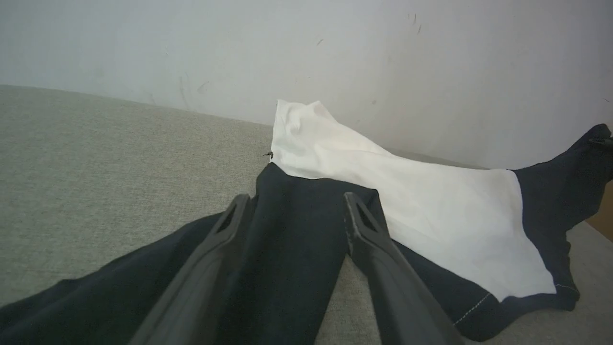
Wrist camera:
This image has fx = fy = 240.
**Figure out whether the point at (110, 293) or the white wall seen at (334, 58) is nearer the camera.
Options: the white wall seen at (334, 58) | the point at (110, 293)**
the point at (110, 293)

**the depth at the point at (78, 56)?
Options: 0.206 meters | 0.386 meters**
0.386 meters

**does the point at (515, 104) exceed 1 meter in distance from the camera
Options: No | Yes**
No

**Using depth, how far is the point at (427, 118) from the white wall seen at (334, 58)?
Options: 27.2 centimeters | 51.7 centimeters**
27.2 centimeters

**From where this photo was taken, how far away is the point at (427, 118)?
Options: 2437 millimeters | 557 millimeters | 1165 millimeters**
557 millimeters

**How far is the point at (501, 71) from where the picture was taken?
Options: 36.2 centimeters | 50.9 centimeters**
50.9 centimeters

